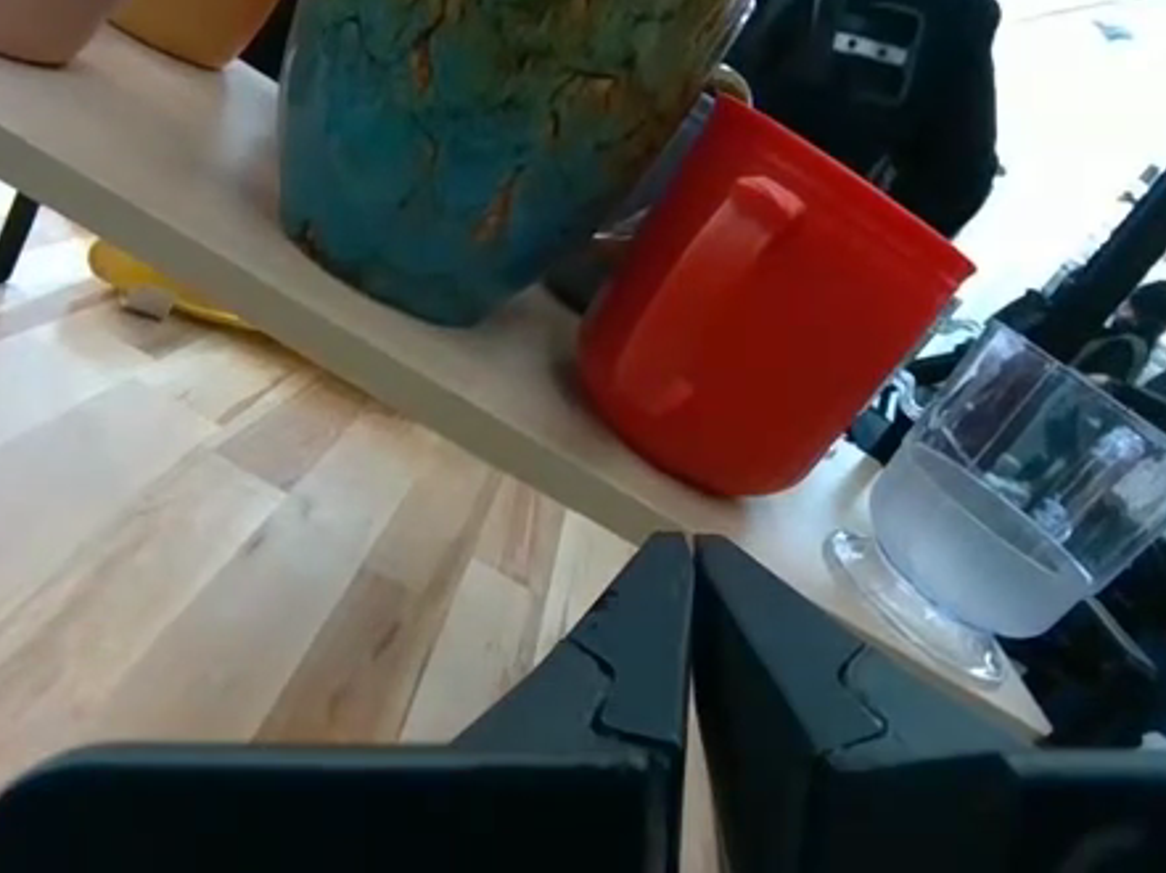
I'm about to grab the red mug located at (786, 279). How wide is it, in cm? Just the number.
7.6
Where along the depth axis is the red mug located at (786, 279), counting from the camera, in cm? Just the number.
21.0
